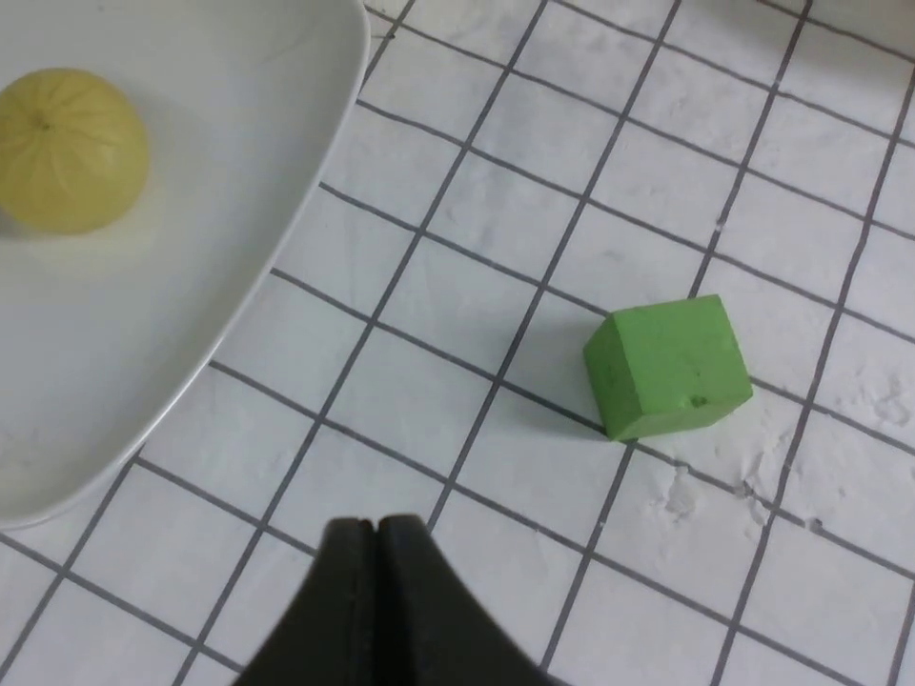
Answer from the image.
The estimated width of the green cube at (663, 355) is 46 millimeters.
